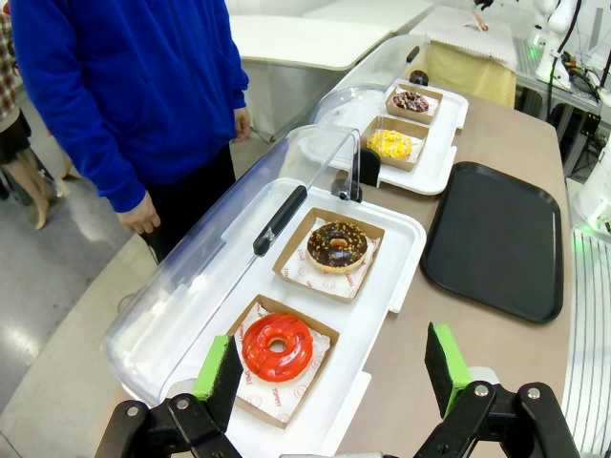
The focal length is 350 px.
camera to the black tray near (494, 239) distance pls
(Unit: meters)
~0.563 meters
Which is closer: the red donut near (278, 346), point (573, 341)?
The red donut near (278, 346)
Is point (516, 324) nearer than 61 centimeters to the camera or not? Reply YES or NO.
YES
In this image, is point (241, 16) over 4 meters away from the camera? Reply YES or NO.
NO
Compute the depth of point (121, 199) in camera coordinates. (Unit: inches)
~25.9 inches
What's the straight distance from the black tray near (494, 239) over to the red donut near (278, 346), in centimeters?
~42.0 centimeters
